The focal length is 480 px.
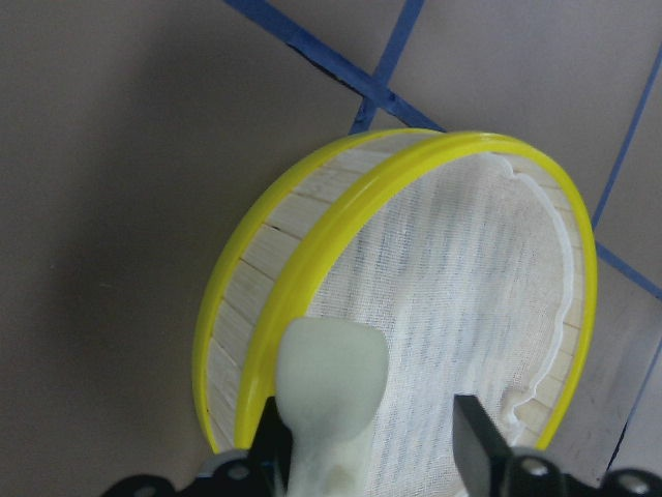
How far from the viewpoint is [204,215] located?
0.20 meters

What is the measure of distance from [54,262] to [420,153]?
141 millimetres

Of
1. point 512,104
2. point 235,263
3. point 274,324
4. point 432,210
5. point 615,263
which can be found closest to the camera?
point 274,324

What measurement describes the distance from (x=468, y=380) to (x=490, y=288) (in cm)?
5.7

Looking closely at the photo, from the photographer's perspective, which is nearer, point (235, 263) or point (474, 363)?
point (235, 263)

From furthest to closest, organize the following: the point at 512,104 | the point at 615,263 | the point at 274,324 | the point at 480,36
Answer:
the point at 615,263 > the point at 512,104 > the point at 480,36 > the point at 274,324

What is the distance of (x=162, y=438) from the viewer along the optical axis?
215mm

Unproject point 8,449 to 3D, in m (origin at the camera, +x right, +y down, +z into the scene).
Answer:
(-0.124, 0.077, 0.180)

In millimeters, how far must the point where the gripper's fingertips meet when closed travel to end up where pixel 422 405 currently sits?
115

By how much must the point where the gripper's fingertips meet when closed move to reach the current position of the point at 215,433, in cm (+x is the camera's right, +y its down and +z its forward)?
(-6.2, 1.9, 3.8)

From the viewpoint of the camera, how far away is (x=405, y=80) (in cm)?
24.3

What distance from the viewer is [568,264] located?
0.902 ft

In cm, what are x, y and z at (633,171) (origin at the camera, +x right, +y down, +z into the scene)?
(24.8, -6.3, 39.7)

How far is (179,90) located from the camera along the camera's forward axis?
184 millimetres

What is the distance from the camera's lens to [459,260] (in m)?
0.25

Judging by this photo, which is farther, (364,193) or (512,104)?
(512,104)

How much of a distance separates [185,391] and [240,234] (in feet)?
0.25

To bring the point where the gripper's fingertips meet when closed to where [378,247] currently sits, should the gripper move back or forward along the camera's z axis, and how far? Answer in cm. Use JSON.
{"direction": "forward", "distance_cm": 6.0}

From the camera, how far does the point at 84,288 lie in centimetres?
18.2

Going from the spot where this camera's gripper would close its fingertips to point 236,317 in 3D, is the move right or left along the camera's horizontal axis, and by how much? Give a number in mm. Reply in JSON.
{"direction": "left", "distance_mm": 50}

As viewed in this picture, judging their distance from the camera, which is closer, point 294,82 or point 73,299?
point 73,299

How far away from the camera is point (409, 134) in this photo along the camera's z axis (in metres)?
0.22

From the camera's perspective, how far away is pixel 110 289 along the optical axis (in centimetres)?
18.7

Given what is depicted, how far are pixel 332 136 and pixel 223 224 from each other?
6.6 centimetres

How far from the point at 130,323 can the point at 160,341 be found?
15 mm

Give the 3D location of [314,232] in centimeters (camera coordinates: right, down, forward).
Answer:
(-0.7, -0.5, 16.9)

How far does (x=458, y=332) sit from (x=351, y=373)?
0.457 ft
